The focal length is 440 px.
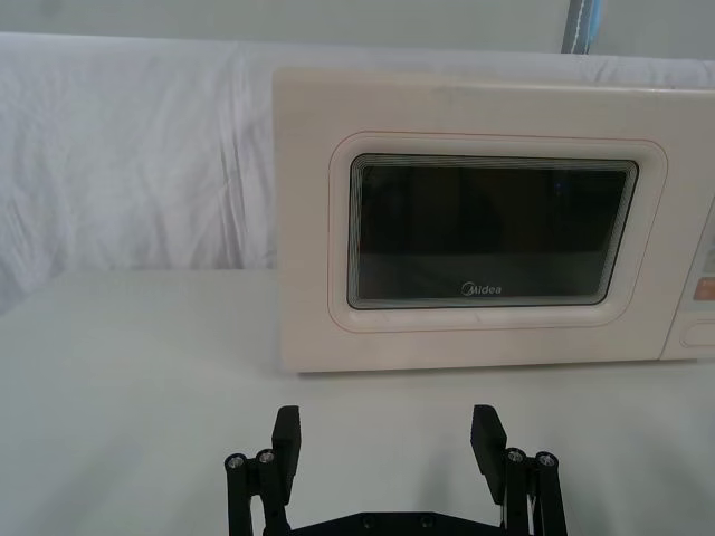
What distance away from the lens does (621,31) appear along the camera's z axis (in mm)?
887

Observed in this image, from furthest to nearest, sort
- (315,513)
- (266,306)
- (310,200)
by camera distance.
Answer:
(266,306) → (310,200) → (315,513)

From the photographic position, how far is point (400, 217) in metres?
0.341

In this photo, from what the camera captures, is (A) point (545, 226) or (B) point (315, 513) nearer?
(B) point (315, 513)

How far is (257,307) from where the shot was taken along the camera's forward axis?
52.8cm

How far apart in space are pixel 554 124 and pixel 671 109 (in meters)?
0.091

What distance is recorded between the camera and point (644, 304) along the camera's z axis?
39.1cm

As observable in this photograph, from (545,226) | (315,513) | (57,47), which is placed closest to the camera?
(315,513)

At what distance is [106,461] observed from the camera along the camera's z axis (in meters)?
0.312

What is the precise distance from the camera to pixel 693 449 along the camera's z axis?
0.332 meters

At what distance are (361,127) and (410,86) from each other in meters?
0.043

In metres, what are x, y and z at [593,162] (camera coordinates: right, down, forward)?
(0.179, -0.082, 0.338)

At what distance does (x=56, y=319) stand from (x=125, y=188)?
0.235 meters

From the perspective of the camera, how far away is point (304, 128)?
0.982 ft

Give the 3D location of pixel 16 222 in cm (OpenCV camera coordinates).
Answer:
(-50.7, -6.8, 64.6)

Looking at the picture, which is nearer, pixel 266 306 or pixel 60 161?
pixel 266 306

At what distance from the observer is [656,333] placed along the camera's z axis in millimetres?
406

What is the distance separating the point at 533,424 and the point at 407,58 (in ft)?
1.669

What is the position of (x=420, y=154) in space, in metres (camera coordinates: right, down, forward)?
(0.043, -0.082, 0.319)

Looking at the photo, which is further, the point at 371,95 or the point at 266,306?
the point at 266,306

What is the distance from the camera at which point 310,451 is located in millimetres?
324

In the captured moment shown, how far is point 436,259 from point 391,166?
8.6 cm

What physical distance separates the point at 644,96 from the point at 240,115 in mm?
493
